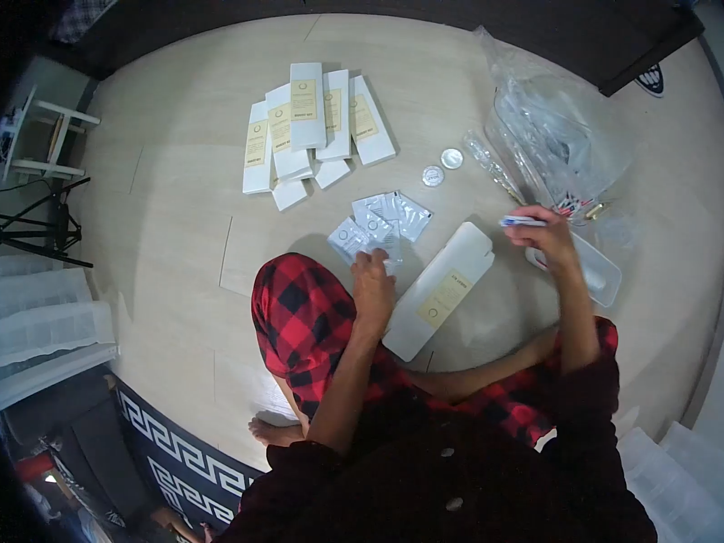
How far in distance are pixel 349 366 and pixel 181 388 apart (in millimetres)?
556

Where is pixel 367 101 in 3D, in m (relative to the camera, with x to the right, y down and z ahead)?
(0.000, -0.321, 0.453)

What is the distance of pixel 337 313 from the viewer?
42.8cm

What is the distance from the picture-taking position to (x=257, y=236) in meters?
0.521

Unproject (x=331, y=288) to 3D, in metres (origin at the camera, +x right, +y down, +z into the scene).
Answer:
(-0.050, 0.027, 0.455)

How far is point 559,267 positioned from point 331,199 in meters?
0.390

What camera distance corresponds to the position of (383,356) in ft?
1.531

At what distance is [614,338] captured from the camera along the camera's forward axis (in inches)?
13.01

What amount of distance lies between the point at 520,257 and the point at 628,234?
0.266m

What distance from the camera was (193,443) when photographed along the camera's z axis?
0.597 m

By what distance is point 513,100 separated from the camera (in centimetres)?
33.2

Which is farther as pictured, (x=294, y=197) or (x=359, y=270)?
(x=294, y=197)

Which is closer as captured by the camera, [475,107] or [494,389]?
[494,389]

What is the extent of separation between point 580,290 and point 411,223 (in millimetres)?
295

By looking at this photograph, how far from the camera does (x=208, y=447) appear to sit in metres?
0.589

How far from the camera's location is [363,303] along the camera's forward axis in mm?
405

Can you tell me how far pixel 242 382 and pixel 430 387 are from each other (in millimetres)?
409

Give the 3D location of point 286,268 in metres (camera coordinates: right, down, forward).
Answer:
(-0.118, -0.005, 0.422)

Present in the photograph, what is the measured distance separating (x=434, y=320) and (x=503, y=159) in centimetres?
32.2

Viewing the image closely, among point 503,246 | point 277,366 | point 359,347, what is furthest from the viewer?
point 503,246

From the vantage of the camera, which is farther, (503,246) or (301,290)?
(503,246)

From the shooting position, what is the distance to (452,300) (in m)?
0.445

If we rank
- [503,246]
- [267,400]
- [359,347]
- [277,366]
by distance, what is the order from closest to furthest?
[359,347] → [277,366] → [503,246] → [267,400]
